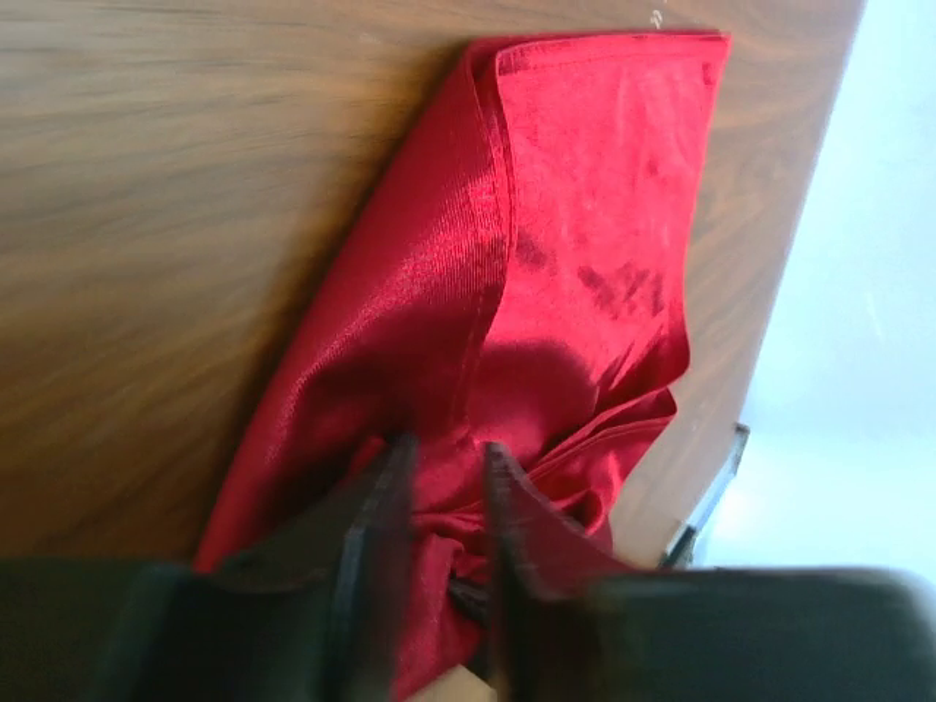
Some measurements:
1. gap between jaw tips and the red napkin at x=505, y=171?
About 71 mm from the red napkin at x=505, y=171.
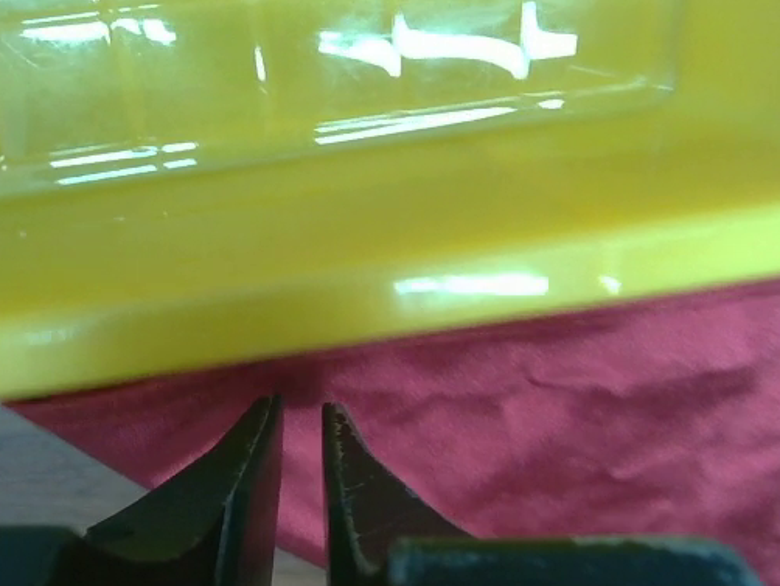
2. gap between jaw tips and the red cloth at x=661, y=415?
About 111 mm from the red cloth at x=661, y=415.
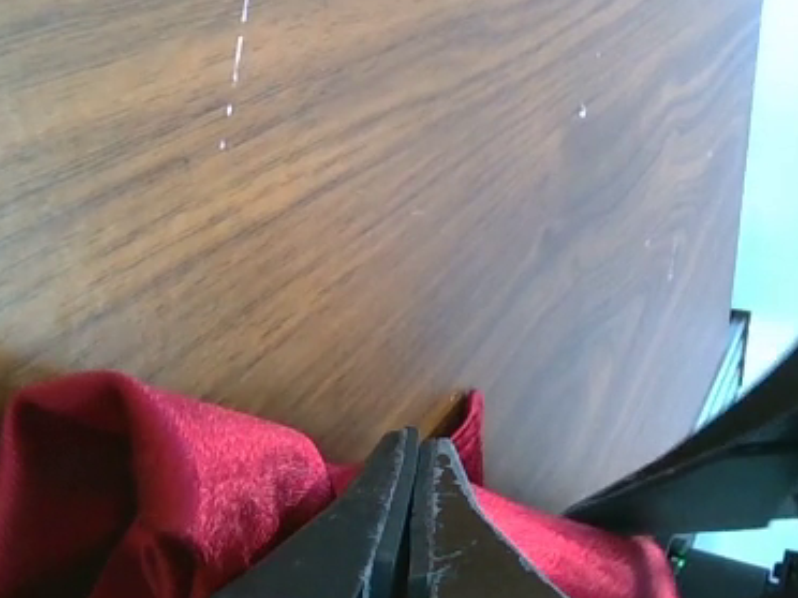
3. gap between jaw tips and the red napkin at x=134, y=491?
About 52 mm from the red napkin at x=134, y=491.
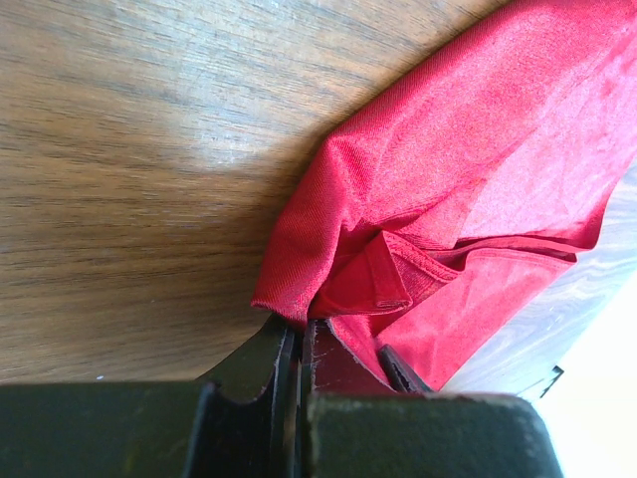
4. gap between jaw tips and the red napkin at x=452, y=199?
About 84 mm from the red napkin at x=452, y=199.
